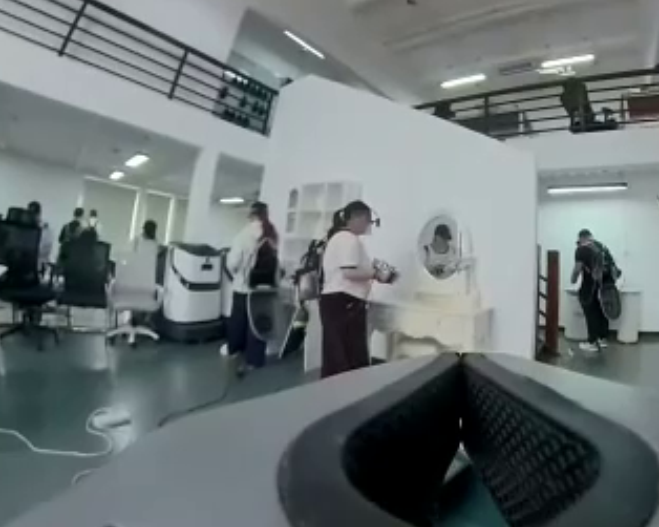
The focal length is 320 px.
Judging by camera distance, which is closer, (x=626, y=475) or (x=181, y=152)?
(x=626, y=475)

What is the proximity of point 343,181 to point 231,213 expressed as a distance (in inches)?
229.19

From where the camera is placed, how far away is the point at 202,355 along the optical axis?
3.32 meters

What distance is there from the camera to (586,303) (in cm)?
297.7

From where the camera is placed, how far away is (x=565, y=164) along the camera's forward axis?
284.0 cm

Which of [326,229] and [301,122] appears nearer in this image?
[326,229]

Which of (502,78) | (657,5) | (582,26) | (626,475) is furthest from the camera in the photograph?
(502,78)

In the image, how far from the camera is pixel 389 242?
3.06 m

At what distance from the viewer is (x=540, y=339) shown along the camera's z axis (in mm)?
3298

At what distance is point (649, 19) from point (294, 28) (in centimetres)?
621.4

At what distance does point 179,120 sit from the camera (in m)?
3.96

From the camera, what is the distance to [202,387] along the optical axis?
2613 millimetres

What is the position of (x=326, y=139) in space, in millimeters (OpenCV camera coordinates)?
(-98, -1482, 3781)

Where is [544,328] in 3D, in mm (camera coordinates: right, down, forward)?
(2438, 893, 3190)

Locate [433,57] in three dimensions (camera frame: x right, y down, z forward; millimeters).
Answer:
(2107, -4765, 6100)

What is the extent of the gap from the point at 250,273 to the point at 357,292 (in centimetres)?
112.4

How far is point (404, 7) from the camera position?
4943 mm

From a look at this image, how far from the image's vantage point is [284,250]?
12.800 ft

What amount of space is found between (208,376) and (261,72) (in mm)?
6208

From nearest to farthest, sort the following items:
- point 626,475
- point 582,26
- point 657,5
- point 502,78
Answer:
point 626,475
point 657,5
point 582,26
point 502,78

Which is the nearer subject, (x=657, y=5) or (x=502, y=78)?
(x=657, y=5)

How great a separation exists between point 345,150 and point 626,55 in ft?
21.16

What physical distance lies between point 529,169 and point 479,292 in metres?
1.12
